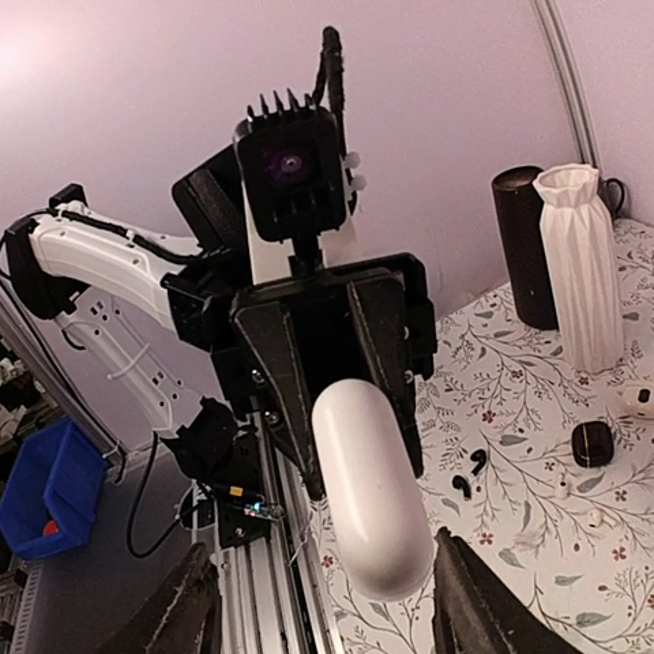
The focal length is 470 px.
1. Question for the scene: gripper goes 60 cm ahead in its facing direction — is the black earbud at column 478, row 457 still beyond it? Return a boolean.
False
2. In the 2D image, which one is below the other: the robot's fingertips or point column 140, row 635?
Point column 140, row 635.
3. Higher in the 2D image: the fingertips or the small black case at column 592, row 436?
The small black case at column 592, row 436.
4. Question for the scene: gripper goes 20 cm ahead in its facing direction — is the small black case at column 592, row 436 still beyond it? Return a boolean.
True
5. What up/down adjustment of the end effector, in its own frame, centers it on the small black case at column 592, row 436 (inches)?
Down 7 in.
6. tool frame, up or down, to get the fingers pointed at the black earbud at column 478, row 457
Down.
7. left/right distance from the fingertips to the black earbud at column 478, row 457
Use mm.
Right 176 mm.
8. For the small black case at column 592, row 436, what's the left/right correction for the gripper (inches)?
Right 11 in.
